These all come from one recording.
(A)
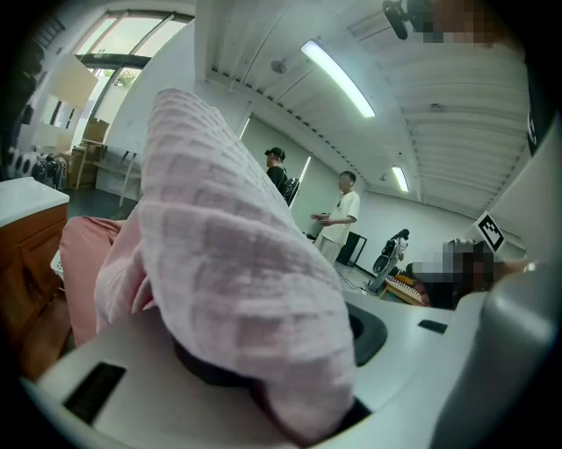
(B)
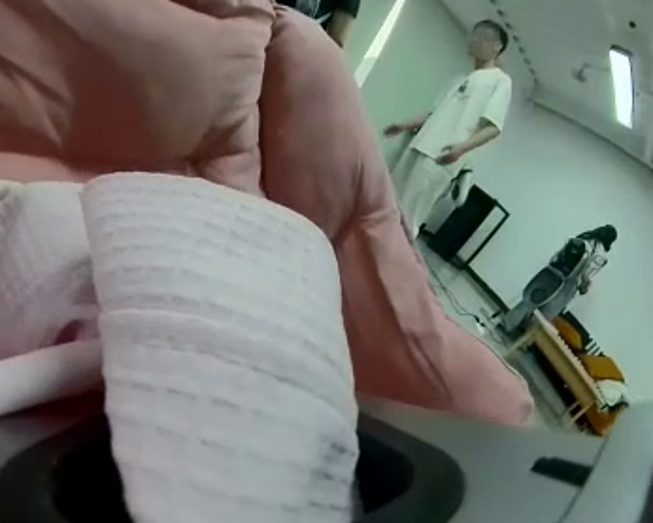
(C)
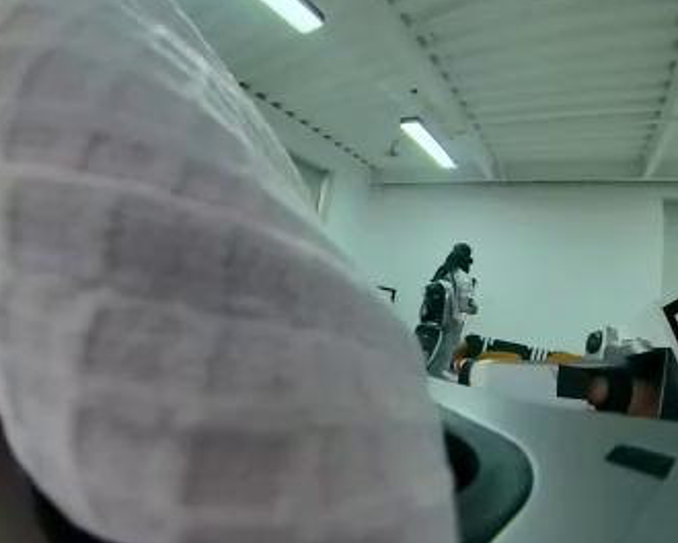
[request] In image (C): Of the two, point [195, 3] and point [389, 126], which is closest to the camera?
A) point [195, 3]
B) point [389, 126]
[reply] A
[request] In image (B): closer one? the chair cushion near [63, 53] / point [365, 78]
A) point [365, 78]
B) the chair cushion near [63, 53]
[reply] B
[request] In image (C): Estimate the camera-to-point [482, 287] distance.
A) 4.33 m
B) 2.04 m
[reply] A
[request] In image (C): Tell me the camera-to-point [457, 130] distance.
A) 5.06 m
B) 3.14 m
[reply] B
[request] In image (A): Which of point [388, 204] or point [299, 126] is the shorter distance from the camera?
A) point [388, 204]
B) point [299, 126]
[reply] B
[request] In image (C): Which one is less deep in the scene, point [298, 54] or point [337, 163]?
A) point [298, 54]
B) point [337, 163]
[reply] A
